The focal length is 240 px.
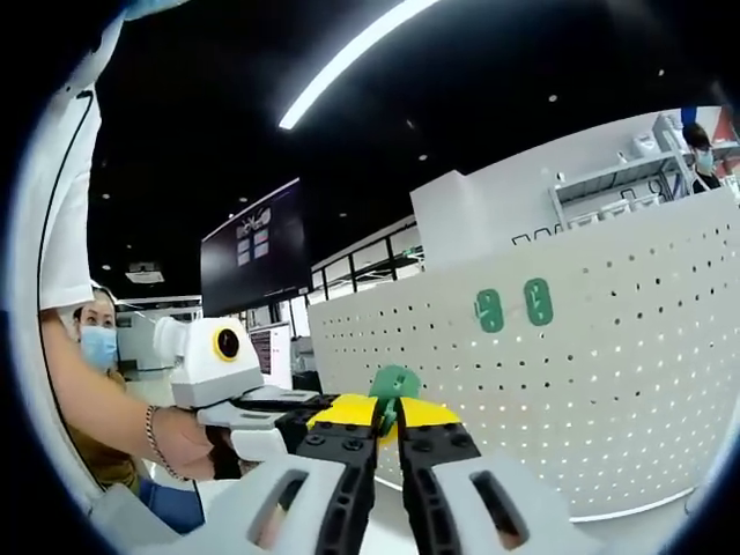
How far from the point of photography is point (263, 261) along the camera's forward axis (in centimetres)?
68.8

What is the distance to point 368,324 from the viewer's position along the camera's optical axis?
361 millimetres

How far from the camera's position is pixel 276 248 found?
67.0 centimetres

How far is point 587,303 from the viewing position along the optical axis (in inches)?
6.42

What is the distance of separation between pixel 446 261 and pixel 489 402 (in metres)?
2.675

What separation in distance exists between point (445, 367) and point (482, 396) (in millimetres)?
58

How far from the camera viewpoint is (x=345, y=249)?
189.53 inches

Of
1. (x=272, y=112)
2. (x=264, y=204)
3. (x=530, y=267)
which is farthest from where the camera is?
(x=272, y=112)

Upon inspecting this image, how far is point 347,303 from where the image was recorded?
1.287ft

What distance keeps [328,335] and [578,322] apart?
0.391 meters

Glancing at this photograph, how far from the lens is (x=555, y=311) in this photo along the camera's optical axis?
186 mm

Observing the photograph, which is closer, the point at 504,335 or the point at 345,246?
the point at 504,335

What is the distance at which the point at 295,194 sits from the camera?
0.664 meters

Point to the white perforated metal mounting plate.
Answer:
(601,347)

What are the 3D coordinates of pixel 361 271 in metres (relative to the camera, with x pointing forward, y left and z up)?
(4.582, 0.413, 0.245)

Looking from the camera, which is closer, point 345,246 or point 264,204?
point 264,204

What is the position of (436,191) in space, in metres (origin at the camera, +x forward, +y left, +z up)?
(2.869, -0.666, 1.166)

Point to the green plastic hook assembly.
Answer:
(394, 382)

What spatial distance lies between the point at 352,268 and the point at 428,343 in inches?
175.06
